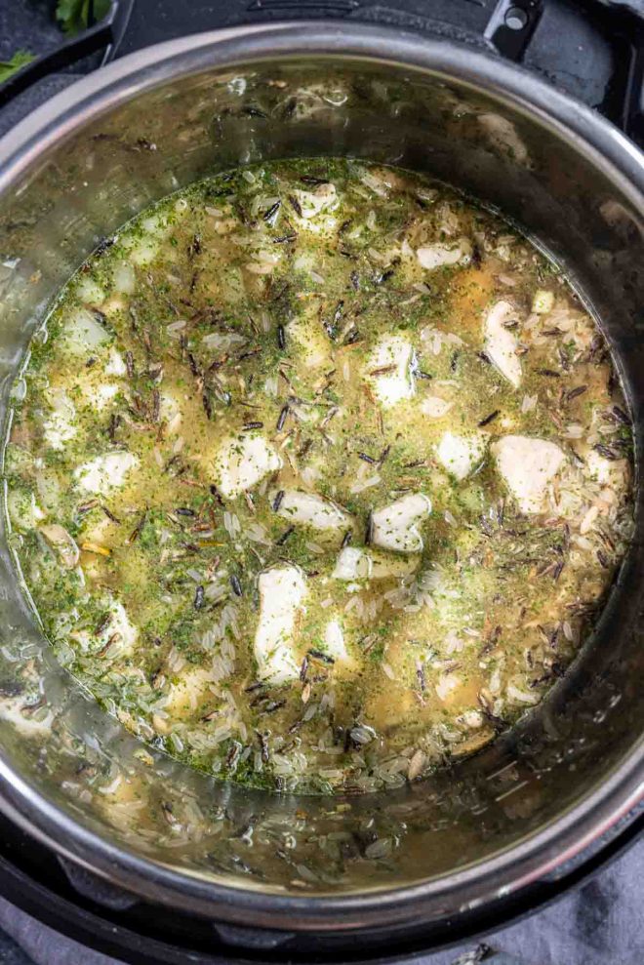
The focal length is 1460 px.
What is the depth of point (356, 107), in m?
0.484
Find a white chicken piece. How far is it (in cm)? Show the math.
Position in the image: (278, 623)
Edges: (273, 683), (283, 564)
Size in the image = √((283 - 273)² + (683 - 564)²) = 119 px
Real size ≈ 4.1 cm
Distance from the camera = focal length · real size / size in the image = 1460 · 4.1 / 119 = 50.3 cm
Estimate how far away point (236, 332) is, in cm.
50.3
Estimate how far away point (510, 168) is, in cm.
49.3
